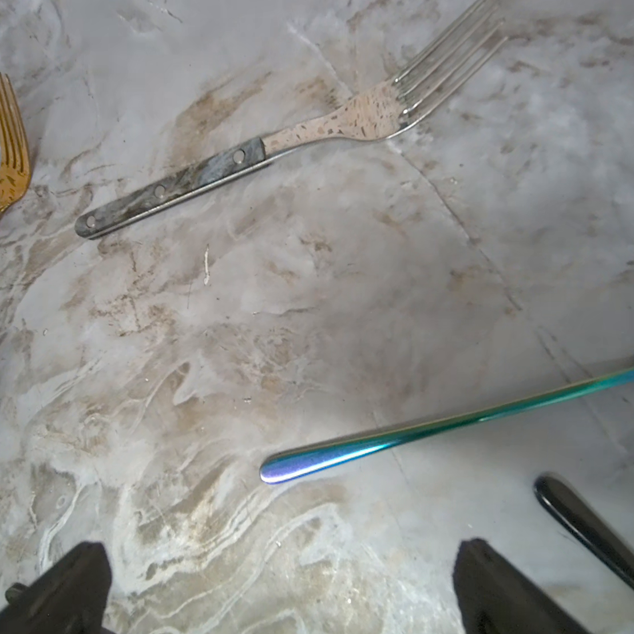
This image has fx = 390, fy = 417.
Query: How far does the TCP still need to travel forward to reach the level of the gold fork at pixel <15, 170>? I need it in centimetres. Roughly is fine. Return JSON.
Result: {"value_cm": 19}
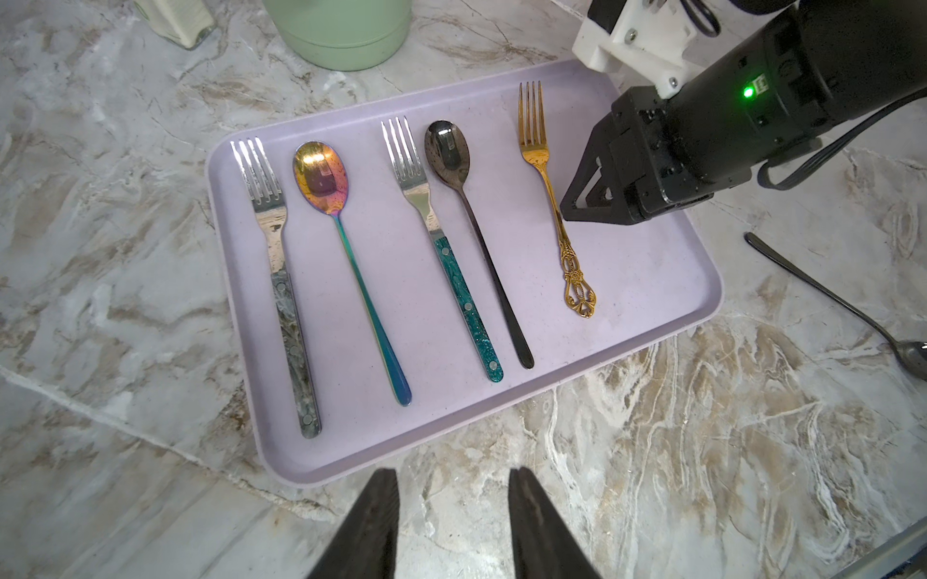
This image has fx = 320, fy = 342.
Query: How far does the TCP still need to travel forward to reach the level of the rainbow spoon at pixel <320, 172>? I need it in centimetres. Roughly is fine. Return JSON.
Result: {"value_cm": 21}
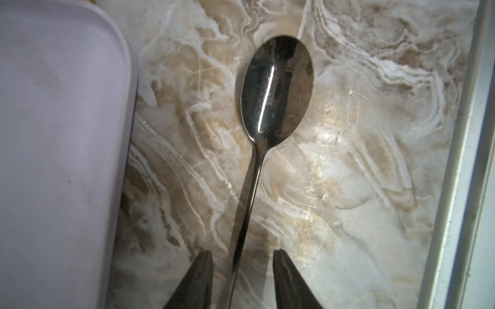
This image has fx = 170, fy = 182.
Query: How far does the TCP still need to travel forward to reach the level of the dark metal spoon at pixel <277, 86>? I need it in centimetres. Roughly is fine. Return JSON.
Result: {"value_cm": 4}
